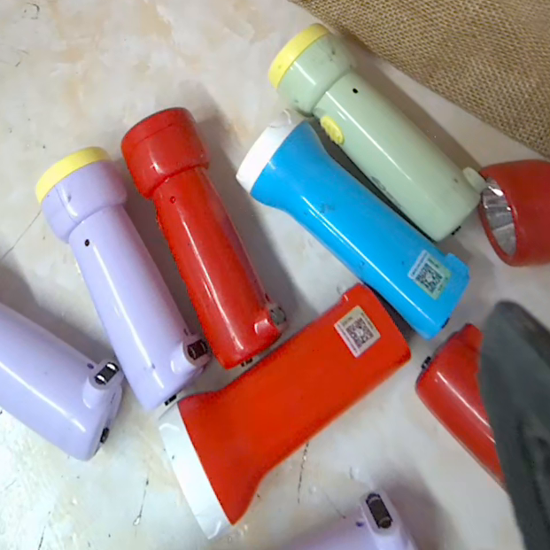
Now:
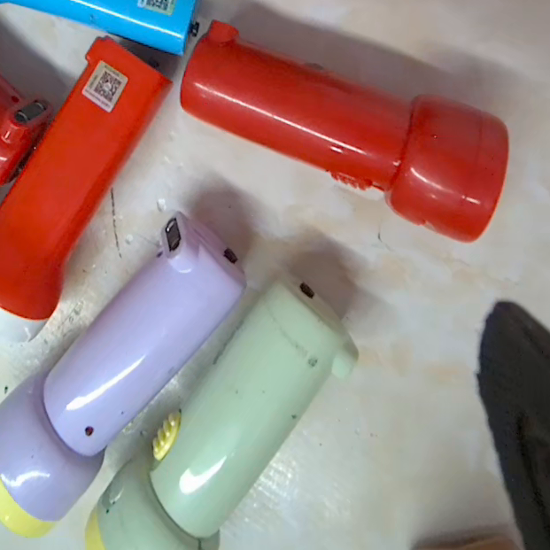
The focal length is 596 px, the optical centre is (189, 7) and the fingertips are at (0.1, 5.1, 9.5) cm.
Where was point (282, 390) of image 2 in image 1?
out of view
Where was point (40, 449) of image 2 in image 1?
out of view
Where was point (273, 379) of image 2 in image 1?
out of view
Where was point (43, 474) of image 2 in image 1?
out of view
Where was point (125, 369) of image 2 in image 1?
out of view
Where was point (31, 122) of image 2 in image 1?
[278, 326]
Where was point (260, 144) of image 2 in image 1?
[481, 465]
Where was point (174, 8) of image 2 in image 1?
[439, 295]
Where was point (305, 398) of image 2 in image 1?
out of view
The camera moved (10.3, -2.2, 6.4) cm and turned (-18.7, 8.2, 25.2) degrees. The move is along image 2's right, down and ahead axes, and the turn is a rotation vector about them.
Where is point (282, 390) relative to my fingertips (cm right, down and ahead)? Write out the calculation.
Same point in image 1: out of view, so can't triangulate
Estimated depth: about 22.0 cm
Right of the camera: about 3.5 cm
Down from the camera: about 13.2 cm
Offset = (right, down, depth) - fingertips = (3.5, 13.2, 22.0) - (0.1, 5.1, 9.5) = (3.4, 8.1, 12.5) cm
Would the fingertips close on that exact spot? no
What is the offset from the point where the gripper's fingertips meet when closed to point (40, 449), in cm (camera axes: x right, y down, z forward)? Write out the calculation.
Same point in image 1: out of view, so can't triangulate
Estimated depth: about 22.7 cm
Right of the camera: about -5.7 cm
Down from the camera: about 15.7 cm
Offset = (right, down, depth) - fingertips = (-5.7, 15.7, 22.7) - (0.1, 5.1, 9.5) = (-5.8, 10.6, 13.2) cm
Would the fingertips close on that exact spot? no
